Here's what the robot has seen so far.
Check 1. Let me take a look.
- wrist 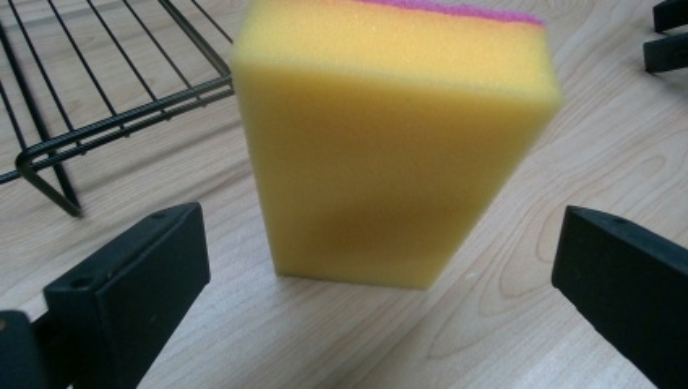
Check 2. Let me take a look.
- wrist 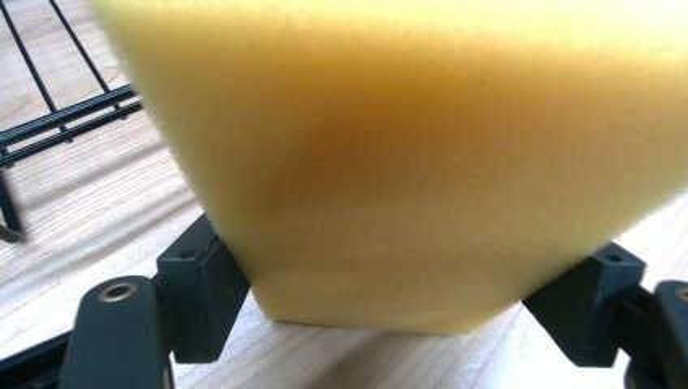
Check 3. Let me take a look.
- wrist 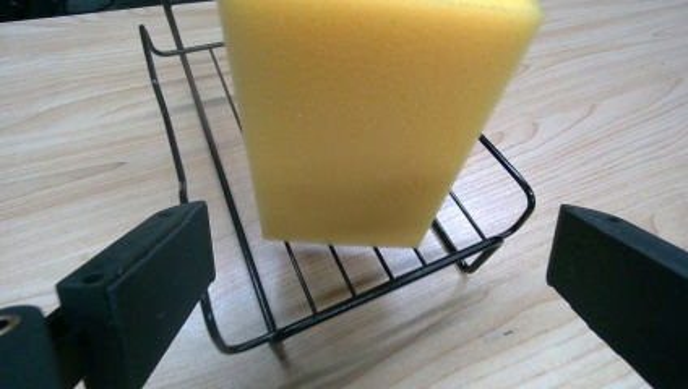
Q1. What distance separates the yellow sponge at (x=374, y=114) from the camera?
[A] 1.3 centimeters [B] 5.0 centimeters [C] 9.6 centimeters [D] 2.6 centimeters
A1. C

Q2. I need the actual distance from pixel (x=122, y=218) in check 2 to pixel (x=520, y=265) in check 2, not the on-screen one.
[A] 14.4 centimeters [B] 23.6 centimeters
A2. A

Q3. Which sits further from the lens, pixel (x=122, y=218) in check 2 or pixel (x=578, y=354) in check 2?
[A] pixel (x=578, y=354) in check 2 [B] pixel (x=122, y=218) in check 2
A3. B

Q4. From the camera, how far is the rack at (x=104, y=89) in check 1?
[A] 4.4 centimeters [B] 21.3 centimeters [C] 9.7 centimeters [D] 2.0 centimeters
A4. B

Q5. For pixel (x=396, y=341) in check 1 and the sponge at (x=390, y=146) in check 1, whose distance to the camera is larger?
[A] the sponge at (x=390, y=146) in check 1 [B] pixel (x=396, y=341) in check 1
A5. B

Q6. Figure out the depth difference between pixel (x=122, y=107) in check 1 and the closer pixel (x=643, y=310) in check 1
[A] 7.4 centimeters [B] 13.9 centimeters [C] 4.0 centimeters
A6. B

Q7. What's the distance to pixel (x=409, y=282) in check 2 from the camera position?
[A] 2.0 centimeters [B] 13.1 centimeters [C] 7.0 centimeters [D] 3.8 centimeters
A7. C

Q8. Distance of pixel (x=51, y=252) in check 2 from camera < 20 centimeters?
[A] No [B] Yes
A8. B

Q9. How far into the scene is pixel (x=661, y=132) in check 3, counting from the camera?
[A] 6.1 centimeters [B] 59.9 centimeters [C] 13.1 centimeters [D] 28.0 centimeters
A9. D

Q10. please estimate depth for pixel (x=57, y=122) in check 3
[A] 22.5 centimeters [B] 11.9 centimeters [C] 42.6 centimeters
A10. A

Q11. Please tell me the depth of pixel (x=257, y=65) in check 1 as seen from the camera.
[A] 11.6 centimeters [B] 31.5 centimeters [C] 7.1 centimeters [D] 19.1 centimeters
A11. C

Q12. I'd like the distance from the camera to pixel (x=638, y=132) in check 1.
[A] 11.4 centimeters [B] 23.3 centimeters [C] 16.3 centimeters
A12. B

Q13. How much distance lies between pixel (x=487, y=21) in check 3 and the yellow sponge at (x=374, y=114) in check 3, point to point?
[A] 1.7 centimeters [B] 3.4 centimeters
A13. B

